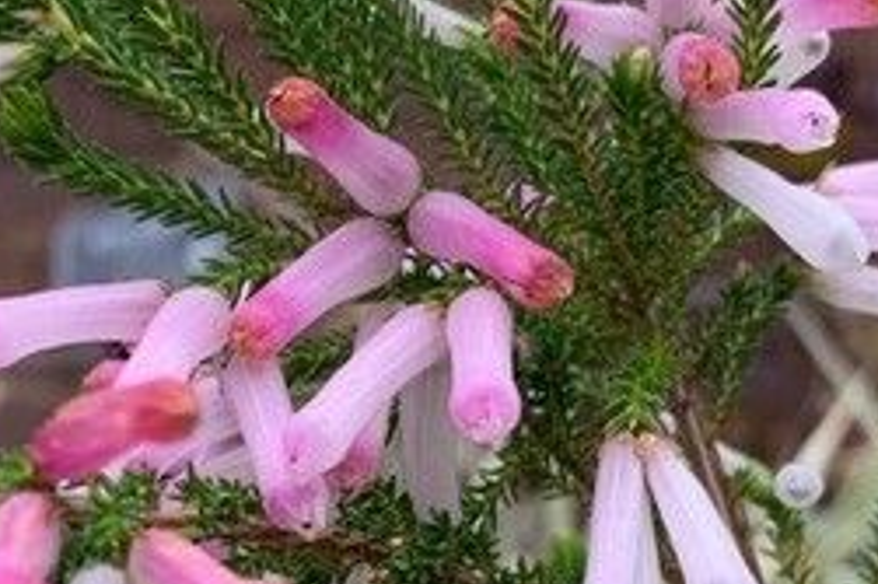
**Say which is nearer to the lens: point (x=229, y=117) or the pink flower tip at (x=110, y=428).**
the pink flower tip at (x=110, y=428)

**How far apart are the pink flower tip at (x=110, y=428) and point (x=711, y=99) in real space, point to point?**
0.075 m

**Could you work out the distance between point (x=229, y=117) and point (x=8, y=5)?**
0.027 m

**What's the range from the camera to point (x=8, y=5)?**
0.350 m

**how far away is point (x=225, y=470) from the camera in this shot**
0.346 m

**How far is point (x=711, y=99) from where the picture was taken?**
0.344 m

